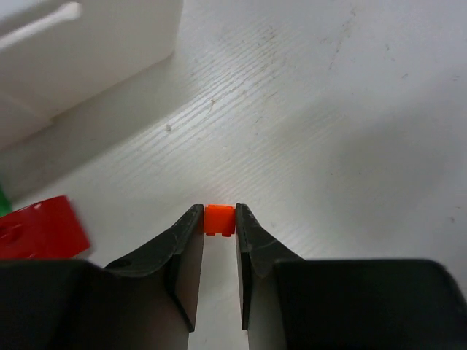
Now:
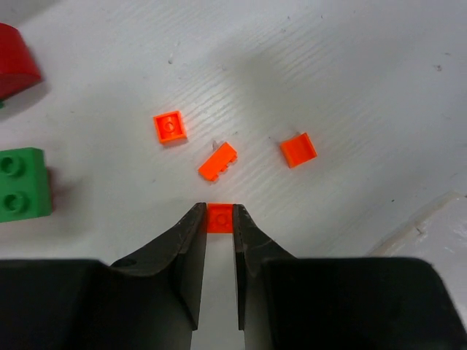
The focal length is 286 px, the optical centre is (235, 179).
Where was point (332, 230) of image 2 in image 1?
out of view
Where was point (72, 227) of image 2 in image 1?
out of view
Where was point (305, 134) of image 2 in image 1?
hidden
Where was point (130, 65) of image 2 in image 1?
hidden
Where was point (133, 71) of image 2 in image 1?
hidden
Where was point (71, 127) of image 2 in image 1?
hidden
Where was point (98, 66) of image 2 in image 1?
[147, 224]
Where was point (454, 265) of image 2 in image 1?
out of view
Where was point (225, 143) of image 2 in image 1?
hidden
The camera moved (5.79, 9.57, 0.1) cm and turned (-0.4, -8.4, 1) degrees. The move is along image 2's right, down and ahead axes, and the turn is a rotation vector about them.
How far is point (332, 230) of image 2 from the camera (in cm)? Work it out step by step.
In image 1: out of view, so can't triangulate
Estimated depth ≈ 17.3 cm
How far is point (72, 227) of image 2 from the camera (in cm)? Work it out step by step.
In image 1: out of view, so can't triangulate
Estimated depth ≈ 17.0 cm
